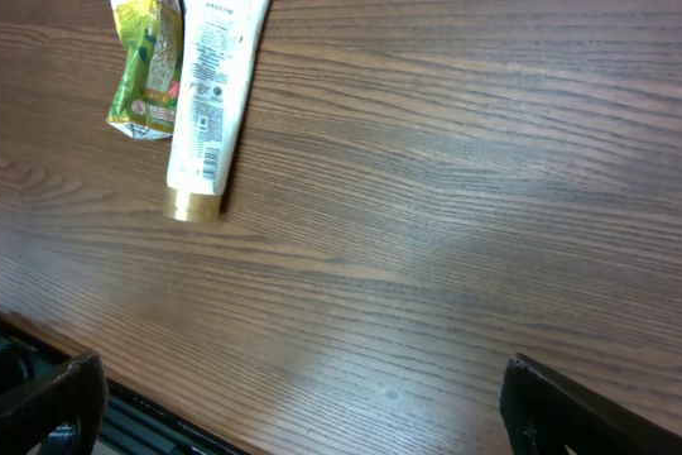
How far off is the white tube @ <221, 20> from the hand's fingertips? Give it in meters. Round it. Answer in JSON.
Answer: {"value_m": 0.31}
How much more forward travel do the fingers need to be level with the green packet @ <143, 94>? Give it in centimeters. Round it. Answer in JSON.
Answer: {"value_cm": 30}
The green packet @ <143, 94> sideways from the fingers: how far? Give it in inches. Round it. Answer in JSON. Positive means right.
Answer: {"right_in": -5}
